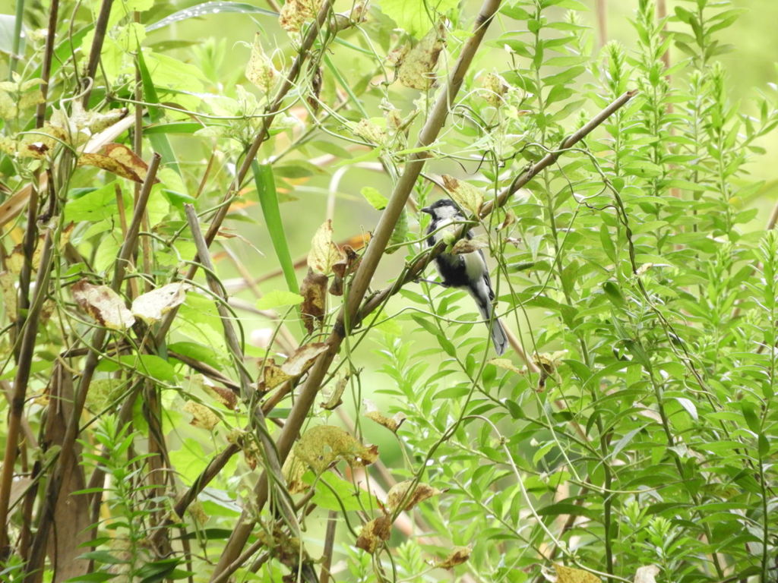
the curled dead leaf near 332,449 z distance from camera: 95.4 cm
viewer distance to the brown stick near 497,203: 92.8 cm
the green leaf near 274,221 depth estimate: 105.3 cm
